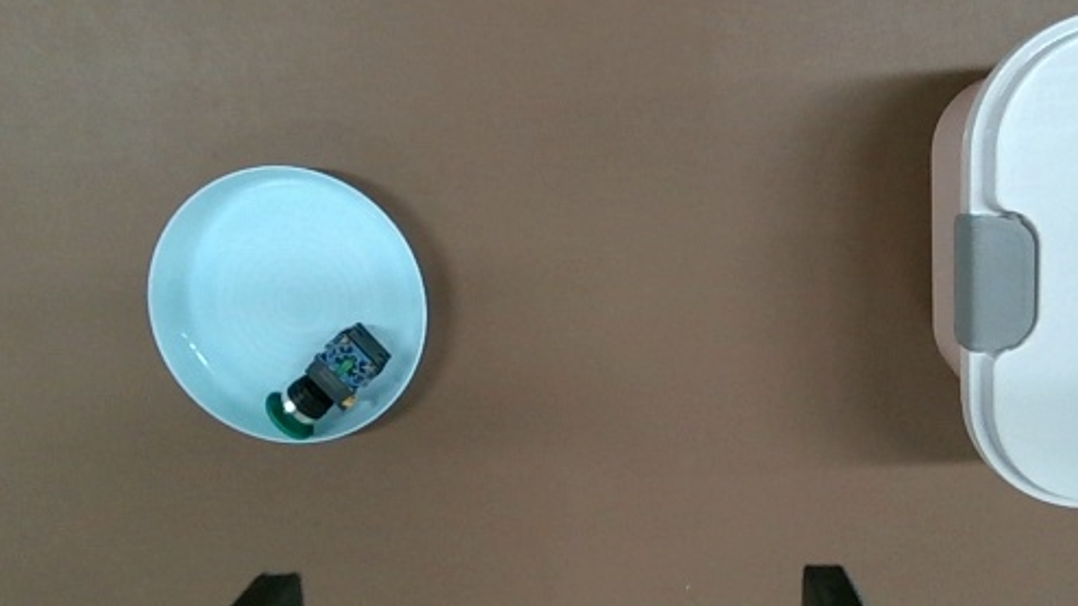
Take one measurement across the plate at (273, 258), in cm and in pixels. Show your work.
True size ≈ 18.7 cm
Edges: (149, 304), (425, 304)
Size in pixels = 425 - 149 = 276 px
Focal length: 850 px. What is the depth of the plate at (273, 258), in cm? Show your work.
Distance = focal length · true size / size in pixels = 850 · 18.7 / 276 = 57.6 cm
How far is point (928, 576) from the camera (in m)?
0.583
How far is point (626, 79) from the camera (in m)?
0.534
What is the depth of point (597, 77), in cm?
53.5
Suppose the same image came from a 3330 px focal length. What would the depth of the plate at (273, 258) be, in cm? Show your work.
Distance = focal length · true size / size in pixels = 3330 · 18.7 / 276 = 225.6 cm
